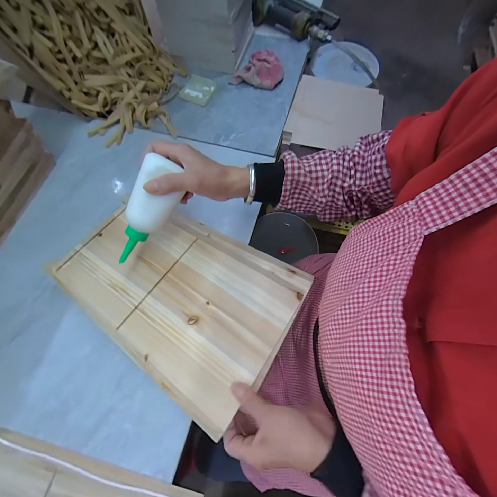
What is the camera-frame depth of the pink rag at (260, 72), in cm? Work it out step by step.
Opposite edges: (231, 77), (283, 76)
Actual span across the line of sight ≈ 12.9 cm
Span in the image = √((283 − 231)² + (77 − 76)²) = 52 px
Focal length ≈ 230 px
Distance = focal length × actual span ÷ span in the image = 230 × 12.9 ÷ 52 = 57.1 cm
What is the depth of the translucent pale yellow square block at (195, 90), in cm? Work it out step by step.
Opposite edges: (185, 83), (211, 96)
Actual span across the line of sight ≈ 7.2 cm
Span in the image = √((211 − 185)² + (96 − 83)²) = 29 px
Distance = focal length × actual span ÷ span in the image = 230 × 7.2 ÷ 29 = 57.1 cm
